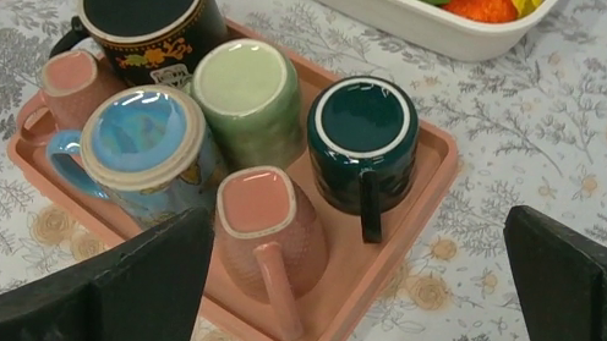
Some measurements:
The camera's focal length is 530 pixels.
Operator: Reading the picture like a line of English text, which of the mug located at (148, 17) or the brown handle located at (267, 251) would you reach first?
Robot: the mug
Operator: If the mug stays put and the brown handle is nudged so they separate, which way is the brown handle nudged, left or right, as the camera sees it?
Robot: right
Operator: If the photo is rotated 90 degrees clockwise, which ends up farther right: the mug or the brown handle?
Robot: the mug
